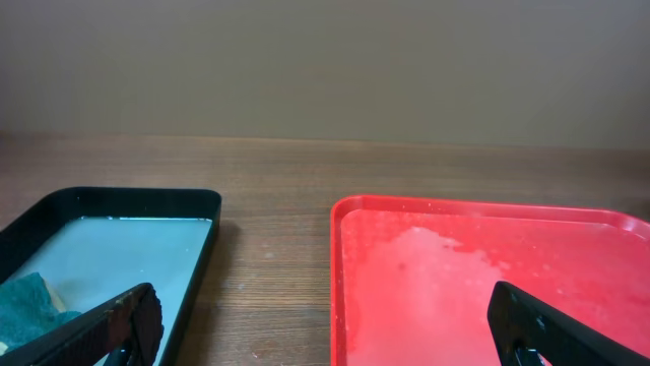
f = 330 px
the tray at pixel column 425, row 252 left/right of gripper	Right.
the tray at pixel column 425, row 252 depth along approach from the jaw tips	22 cm.
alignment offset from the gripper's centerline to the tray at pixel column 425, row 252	11 cm right and 16 cm down.
